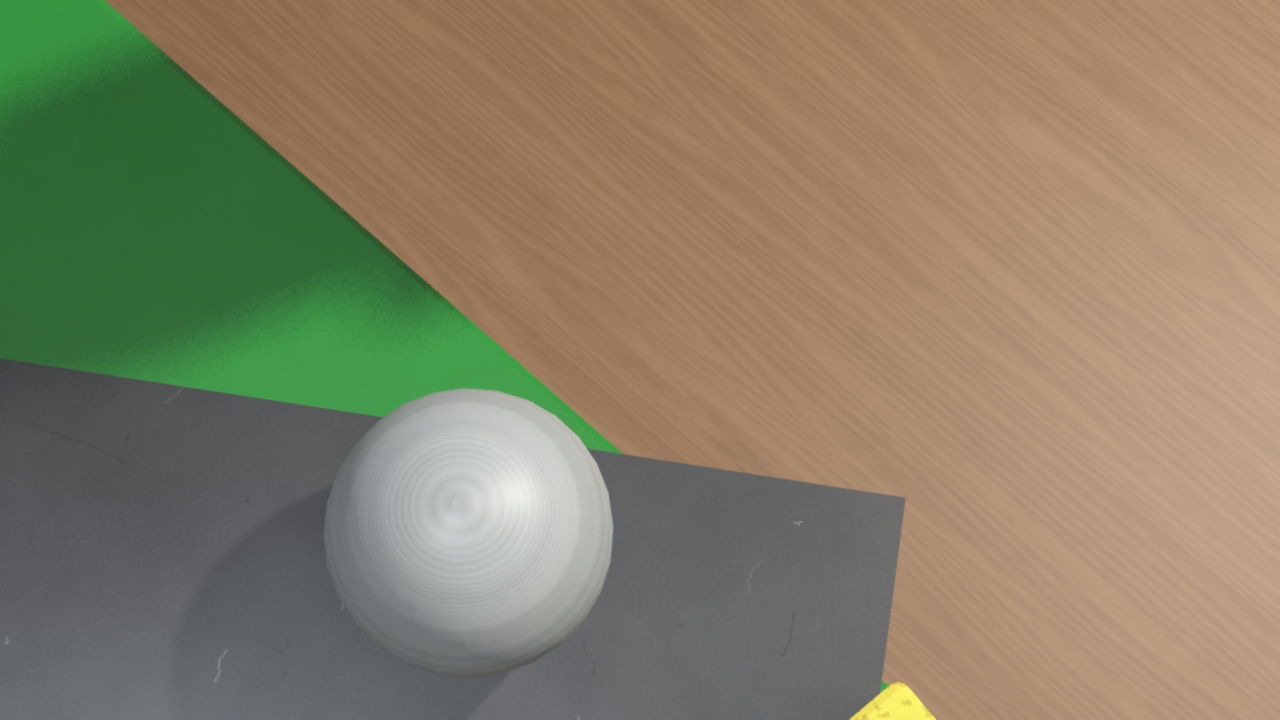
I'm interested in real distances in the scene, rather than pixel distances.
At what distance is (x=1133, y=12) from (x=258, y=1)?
1.600ft

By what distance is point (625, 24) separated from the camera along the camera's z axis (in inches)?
51.80

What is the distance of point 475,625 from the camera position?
52.1cm

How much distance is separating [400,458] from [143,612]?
0.312 feet

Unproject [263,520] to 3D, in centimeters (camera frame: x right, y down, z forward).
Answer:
(-9.3, 4.0, 58.3)

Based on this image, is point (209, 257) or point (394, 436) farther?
point (209, 257)

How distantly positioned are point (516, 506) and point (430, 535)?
0.020m

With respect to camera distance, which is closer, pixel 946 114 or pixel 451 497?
pixel 451 497

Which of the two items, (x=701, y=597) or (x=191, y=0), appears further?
(x=191, y=0)

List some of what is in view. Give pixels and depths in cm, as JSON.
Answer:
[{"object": "ball", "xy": [468, 532], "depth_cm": 51.5}]

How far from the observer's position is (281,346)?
59.5 cm

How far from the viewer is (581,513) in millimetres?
529

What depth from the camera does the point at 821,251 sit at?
4.210ft

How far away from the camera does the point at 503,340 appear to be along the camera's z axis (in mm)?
1270

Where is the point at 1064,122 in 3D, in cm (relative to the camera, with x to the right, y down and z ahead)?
(23.4, -13.1, 130.2)

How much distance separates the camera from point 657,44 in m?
1.313

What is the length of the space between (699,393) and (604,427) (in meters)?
0.054

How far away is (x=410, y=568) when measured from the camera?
51.7 centimetres
